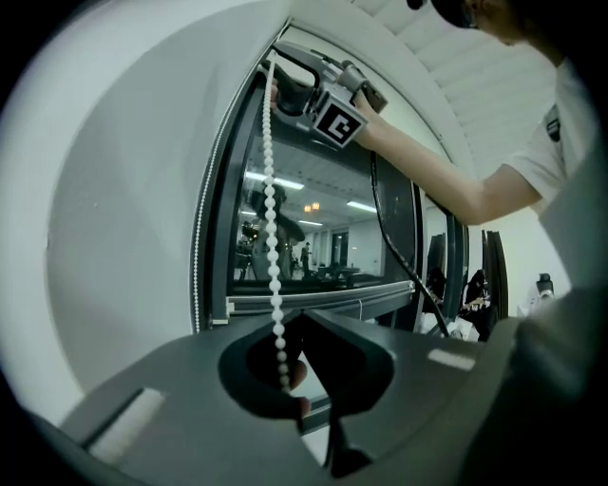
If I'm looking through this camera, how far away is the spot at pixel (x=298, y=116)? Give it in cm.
16.6 centimeters
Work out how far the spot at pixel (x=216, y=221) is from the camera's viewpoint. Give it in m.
0.251 meters
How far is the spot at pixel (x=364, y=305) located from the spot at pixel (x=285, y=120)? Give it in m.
0.489 meters
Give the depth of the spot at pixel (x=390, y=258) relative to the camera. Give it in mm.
510 millimeters
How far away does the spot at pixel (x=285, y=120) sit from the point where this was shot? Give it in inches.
7.0 inches
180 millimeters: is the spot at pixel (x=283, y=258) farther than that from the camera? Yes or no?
yes
